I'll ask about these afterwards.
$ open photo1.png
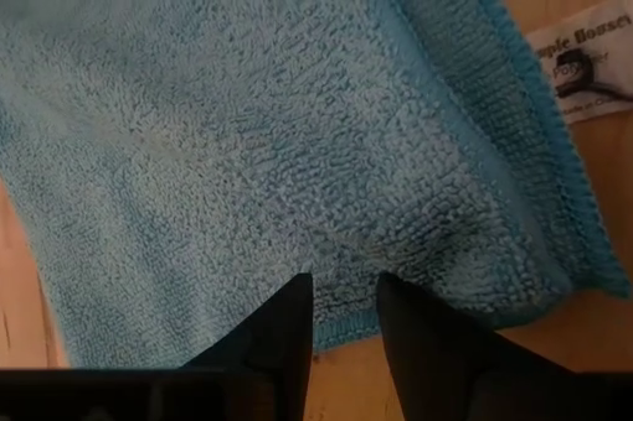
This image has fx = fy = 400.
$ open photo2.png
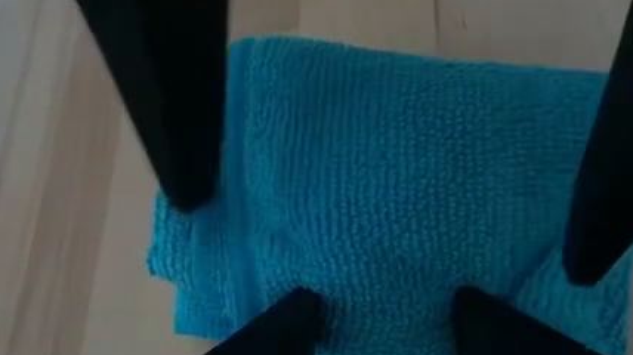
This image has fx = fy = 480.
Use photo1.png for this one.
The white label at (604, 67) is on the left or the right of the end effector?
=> right
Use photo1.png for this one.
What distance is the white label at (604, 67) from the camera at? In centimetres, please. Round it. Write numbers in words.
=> eight centimetres
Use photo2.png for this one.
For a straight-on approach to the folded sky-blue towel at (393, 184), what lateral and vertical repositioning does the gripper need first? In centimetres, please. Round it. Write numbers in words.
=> left zero centimetres; up three centimetres
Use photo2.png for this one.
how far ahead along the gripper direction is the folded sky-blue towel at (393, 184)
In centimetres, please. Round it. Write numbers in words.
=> one centimetre
